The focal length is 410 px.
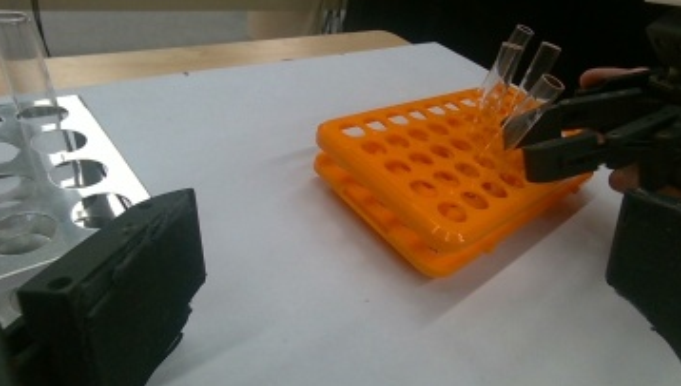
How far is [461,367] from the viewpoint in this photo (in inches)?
8.25

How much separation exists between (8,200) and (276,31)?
6.853 feet

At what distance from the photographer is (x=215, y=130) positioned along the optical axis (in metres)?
0.333

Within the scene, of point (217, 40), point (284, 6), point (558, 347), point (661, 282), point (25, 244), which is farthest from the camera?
point (217, 40)

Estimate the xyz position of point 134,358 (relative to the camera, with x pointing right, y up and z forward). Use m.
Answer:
(-0.033, -0.027, 0.068)

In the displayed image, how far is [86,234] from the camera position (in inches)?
5.46

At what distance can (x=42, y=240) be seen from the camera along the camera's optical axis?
0.134 metres

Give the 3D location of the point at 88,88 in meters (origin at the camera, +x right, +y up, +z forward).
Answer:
(-0.203, 0.085, 0.343)

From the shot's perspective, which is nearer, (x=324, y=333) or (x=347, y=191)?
(x=324, y=333)

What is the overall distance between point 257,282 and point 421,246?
0.096m

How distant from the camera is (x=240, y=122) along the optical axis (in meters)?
0.348

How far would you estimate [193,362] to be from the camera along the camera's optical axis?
188 mm

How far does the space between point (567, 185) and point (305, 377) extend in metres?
0.242

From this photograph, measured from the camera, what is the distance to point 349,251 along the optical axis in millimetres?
259

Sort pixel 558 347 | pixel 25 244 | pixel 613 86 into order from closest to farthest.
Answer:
pixel 25 244 < pixel 558 347 < pixel 613 86

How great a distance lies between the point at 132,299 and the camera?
6.7 cm

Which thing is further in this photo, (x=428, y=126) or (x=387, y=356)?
(x=428, y=126)

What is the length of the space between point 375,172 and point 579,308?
6.29 inches

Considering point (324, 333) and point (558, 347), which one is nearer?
point (324, 333)

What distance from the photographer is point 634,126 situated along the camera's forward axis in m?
0.225

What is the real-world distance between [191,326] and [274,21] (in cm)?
207.4

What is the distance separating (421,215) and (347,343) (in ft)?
0.253

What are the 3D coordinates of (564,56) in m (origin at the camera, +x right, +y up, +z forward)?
(0.584, 0.358, 1.046)
